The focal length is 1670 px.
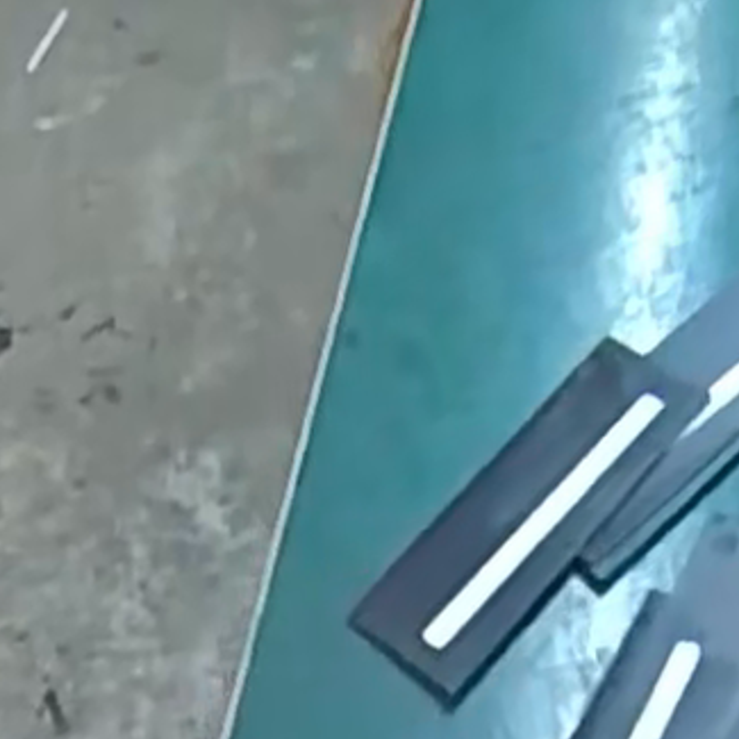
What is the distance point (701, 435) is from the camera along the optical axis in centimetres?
38.4

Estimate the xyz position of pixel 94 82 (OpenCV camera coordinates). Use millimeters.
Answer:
(-243, -253, 1466)

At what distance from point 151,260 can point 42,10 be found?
0.981 ft

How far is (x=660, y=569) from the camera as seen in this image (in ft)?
1.206

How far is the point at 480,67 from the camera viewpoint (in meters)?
0.456

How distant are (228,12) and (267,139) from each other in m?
0.128

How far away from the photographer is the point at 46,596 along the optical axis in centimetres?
120.8

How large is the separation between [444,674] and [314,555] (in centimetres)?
4.0

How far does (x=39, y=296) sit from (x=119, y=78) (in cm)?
22.8

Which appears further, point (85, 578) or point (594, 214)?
point (85, 578)

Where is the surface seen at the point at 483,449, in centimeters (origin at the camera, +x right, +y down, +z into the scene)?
(2.6, 1.8, 38.8)

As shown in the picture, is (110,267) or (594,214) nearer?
(594,214)

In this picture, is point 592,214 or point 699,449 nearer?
point 699,449

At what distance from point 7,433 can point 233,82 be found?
0.386 metres

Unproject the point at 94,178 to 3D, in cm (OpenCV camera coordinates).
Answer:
(-23.1, -16.0, 139.8)

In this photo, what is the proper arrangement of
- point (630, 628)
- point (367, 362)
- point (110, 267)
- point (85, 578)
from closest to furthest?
point (630, 628) → point (367, 362) → point (85, 578) → point (110, 267)

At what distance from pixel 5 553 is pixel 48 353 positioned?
175 mm

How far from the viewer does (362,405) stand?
0.394 meters

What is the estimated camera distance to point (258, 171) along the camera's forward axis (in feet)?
4.653

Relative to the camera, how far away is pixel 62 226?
137.1 centimetres

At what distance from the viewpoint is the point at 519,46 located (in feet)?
1.511

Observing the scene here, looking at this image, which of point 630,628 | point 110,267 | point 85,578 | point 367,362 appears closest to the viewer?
point 630,628

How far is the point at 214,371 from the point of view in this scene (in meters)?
1.303
